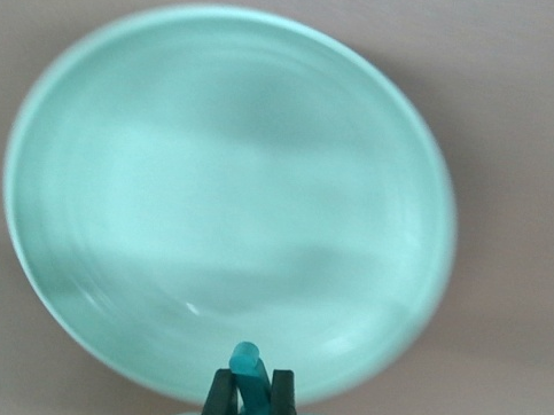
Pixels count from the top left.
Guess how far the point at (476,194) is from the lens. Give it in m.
0.209 meters, roughly.

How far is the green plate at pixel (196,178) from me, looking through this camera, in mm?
Estimated at 209 millimeters.

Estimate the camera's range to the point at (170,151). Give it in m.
It's roughly 0.205 meters from the lens.

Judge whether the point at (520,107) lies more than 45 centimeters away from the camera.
No.

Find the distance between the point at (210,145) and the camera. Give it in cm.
That's 20.2 centimeters.

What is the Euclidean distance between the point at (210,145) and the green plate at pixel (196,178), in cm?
Best guess: 1.8 centimeters.

